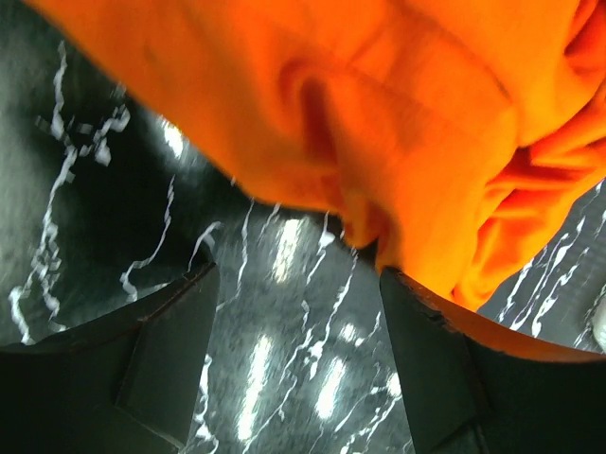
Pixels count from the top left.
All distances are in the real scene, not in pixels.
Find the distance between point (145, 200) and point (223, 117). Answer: 0.05 m.
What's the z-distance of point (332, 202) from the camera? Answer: 0.14 m.
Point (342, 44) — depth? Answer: 0.09 m.
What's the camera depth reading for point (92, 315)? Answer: 0.14 m.
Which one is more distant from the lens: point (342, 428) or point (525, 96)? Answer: Point (342, 428).
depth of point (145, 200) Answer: 0.13 m.
